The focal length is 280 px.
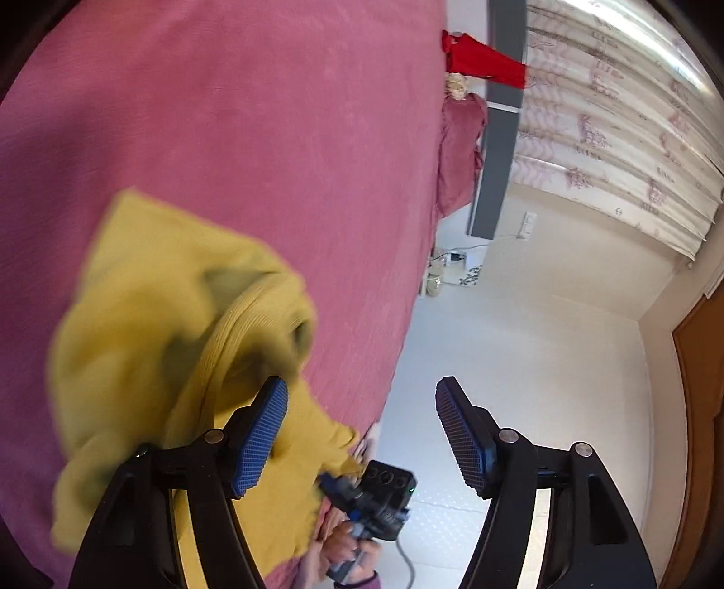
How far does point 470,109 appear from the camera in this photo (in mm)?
1107

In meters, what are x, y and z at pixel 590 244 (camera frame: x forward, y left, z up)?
(1.534, -1.716, 0.457)

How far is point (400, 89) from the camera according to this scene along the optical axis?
13.23 inches

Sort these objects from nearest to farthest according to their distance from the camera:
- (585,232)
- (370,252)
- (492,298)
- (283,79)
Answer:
(283,79) < (370,252) < (585,232) < (492,298)

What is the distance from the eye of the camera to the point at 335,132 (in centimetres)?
19.7

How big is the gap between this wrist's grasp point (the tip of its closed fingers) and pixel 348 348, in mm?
245

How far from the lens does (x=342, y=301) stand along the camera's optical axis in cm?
31.2

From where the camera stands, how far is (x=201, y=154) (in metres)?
0.089

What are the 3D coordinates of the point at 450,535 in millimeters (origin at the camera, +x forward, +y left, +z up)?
(1115, -495, -1288)

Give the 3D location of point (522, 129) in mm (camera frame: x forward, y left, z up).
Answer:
(1180, -933, 1020)

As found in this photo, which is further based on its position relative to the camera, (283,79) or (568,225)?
(568,225)

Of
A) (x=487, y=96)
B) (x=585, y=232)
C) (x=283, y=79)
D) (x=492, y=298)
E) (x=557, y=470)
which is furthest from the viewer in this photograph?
(x=492, y=298)

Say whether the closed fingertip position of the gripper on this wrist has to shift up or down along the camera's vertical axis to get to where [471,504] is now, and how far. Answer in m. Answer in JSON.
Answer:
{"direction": "down", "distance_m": 1.099}

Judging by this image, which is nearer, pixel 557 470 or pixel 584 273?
pixel 557 470

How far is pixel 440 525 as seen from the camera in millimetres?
1165

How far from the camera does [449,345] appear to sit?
1917 mm

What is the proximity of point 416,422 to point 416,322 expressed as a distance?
2.486 ft

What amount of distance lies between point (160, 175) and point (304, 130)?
0.367 feet

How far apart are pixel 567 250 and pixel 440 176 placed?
1.224m

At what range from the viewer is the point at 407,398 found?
67.62 inches

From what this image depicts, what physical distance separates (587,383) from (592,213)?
1.229m

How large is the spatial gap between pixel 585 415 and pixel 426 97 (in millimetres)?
2106

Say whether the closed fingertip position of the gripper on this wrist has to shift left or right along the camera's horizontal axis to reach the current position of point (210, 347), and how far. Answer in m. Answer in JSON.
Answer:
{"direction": "left", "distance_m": 0.059}

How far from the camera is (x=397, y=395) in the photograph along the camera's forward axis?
1.746 metres

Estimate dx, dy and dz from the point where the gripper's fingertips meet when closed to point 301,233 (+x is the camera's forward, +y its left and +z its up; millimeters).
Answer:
(62, 43, 87)

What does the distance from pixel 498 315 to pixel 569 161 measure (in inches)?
49.93
